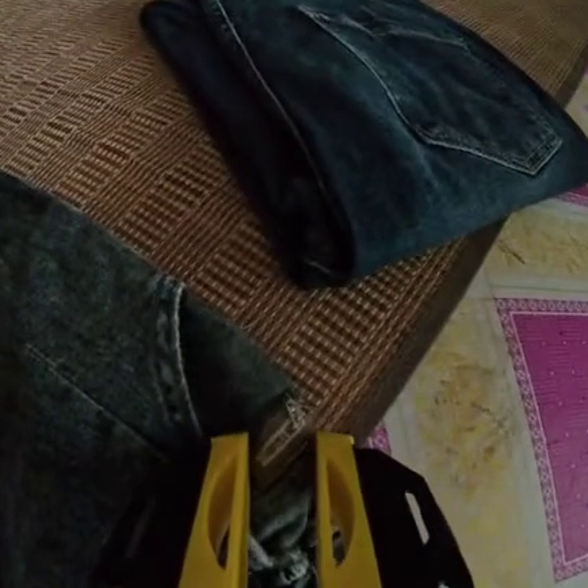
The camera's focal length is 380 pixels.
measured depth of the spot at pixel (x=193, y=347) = 20.1 centimetres.
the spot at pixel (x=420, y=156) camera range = 24.7 centimetres.
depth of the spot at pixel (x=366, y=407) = 22.7 centimetres.
